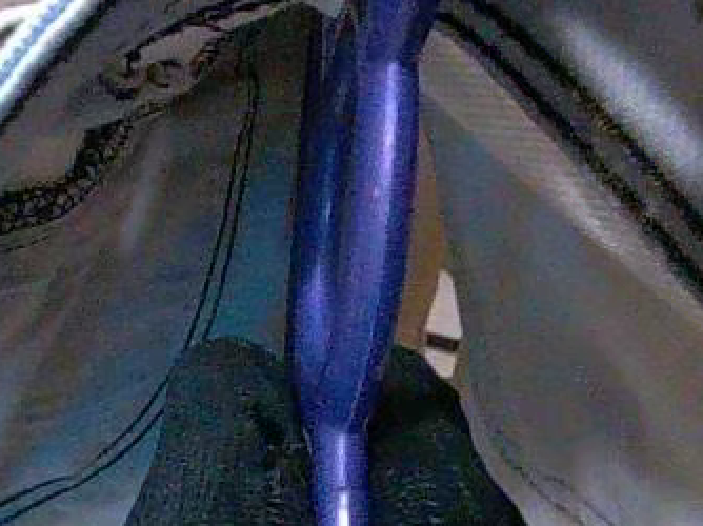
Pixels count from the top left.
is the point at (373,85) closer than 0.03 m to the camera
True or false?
False.
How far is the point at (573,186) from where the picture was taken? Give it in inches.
3.6 in.
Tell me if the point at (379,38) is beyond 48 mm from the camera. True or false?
True.
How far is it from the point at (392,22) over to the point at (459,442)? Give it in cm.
3.6 cm.
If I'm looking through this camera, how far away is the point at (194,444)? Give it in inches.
2.7 in.
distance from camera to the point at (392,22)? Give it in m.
0.067 m.
